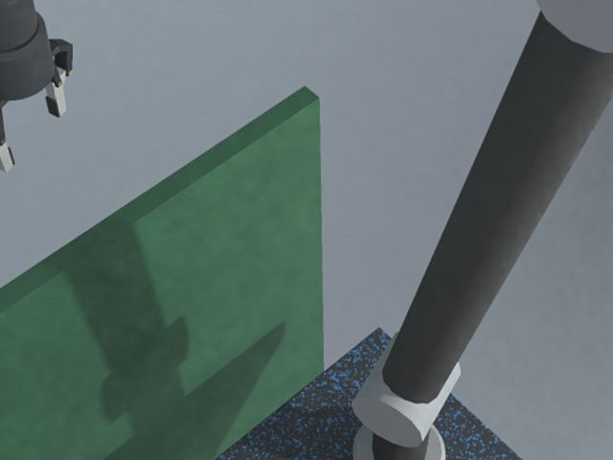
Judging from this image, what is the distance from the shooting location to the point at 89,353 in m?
0.957

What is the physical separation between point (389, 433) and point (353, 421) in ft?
0.541

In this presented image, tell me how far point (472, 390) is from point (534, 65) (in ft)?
4.500

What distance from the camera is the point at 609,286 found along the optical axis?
76.85 inches

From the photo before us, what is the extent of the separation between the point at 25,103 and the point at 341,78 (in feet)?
2.192

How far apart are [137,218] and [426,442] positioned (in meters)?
0.326

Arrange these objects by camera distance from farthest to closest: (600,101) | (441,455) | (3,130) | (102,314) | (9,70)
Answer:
(441,455)
(102,314)
(3,130)
(9,70)
(600,101)

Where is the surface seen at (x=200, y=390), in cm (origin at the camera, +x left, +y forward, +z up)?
(11.5, 116.1, -17.5)

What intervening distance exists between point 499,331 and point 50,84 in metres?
1.180

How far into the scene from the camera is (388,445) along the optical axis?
942mm

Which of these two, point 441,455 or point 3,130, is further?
point 441,455

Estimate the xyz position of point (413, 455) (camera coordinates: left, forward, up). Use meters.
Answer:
(-0.096, 0.956, -0.202)

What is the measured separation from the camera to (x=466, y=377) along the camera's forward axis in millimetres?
1850

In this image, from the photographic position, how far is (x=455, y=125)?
2.185 m

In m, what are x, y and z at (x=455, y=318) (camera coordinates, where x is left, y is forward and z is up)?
(-0.102, 0.730, -0.061)

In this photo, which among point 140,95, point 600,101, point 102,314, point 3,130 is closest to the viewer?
point 600,101

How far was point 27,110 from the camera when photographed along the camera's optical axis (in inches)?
87.91

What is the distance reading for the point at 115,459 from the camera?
1.124 m

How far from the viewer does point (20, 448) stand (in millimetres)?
979

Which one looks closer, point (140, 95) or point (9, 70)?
point (9, 70)

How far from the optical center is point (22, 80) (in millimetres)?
824

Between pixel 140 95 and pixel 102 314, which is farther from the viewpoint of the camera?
pixel 140 95

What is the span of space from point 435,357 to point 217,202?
0.871ft
